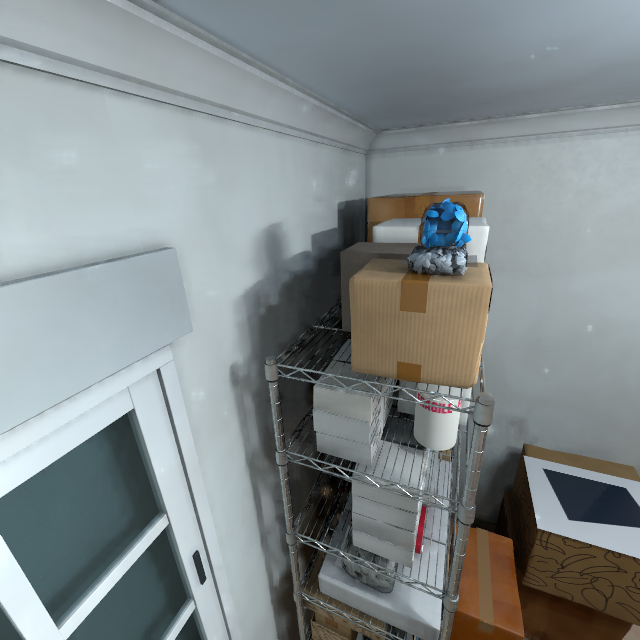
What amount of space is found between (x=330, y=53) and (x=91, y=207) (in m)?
0.542

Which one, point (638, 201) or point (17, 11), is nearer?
point (17, 11)

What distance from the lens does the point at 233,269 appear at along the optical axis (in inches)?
31.99

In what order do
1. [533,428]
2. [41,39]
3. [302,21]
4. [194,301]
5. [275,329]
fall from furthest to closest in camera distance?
[533,428] → [275,329] → [194,301] → [302,21] → [41,39]

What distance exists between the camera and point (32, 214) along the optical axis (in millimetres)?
424

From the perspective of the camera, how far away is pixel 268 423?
1.059m

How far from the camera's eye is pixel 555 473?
1588 mm

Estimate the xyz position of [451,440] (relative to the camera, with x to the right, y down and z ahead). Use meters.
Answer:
(0.339, 0.310, 0.836)

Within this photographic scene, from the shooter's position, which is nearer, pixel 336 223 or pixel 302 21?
pixel 302 21

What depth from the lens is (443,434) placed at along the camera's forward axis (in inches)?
32.32

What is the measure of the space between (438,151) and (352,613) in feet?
6.280

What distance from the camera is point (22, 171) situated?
16.15 inches

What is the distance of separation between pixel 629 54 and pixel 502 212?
840mm

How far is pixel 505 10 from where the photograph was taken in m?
0.521

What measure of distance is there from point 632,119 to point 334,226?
1217 millimetres

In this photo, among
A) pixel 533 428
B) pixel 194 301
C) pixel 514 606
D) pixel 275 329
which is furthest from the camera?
pixel 533 428

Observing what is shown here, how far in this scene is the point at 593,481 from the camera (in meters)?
1.537

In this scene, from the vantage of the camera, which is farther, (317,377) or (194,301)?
(317,377)

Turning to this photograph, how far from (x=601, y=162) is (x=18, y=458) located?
2.017 meters

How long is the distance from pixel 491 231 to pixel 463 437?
1.283 meters

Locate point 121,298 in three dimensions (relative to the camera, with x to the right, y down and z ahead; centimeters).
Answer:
(-31.8, -3.4, 52.0)

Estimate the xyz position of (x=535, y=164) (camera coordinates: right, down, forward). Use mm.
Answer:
(959, -692, 1445)

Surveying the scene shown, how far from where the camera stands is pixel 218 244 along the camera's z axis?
0.753 m
